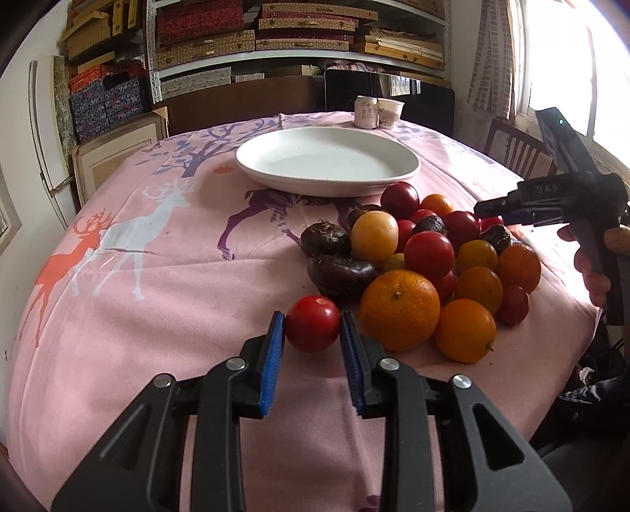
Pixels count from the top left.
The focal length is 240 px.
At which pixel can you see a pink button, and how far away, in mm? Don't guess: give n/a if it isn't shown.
n/a
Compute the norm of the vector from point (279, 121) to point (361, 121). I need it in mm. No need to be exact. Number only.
227
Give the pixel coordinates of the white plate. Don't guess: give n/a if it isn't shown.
(327, 166)
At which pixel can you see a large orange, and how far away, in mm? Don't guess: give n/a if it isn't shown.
(400, 309), 112 mm
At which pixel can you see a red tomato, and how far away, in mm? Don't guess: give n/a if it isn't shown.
(313, 323), 110 mm
